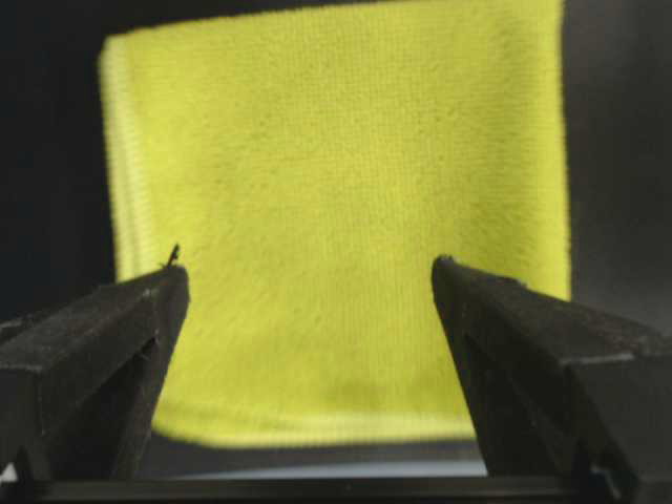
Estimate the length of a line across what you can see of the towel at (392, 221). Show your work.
True size ≈ 16.5 cm
Endpoints: (115, 233), (567, 214)
Size in pixels = √((567 − 115)² + (233 − 214)²) = 452 px
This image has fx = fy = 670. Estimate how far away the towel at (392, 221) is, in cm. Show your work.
Depth = focal length × true size / size in pixels = 670 × 16.5 / 452 = 24.5 cm
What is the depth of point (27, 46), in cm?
24.8
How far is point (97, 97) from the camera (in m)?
0.25
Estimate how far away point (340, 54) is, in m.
0.23
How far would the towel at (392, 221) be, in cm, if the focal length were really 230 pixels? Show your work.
Depth = focal length × true size / size in pixels = 230 × 16.5 / 452 = 8.4 cm
